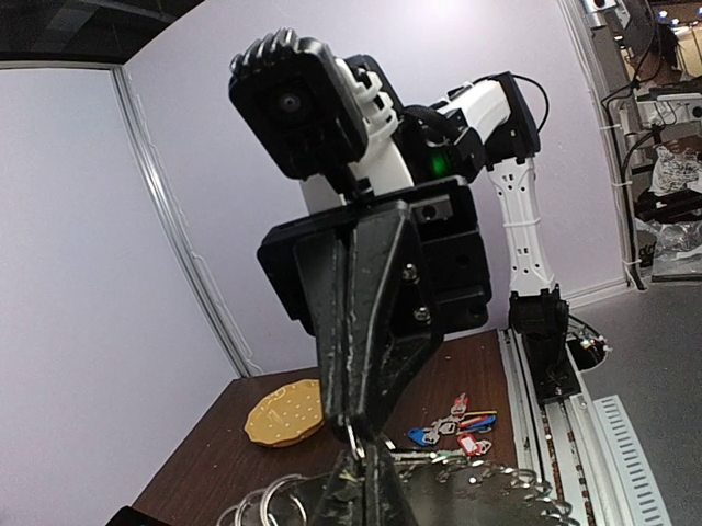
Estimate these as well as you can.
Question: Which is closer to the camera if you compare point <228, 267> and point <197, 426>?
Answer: Point <197, 426>.

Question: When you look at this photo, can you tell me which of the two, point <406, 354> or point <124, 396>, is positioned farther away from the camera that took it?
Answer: Point <124, 396>.

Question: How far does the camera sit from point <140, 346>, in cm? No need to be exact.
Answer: Around 72 centimetres.

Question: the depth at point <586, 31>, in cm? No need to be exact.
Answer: Around 50 centimetres.

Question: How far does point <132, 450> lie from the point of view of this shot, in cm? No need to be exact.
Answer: Around 60 centimetres.

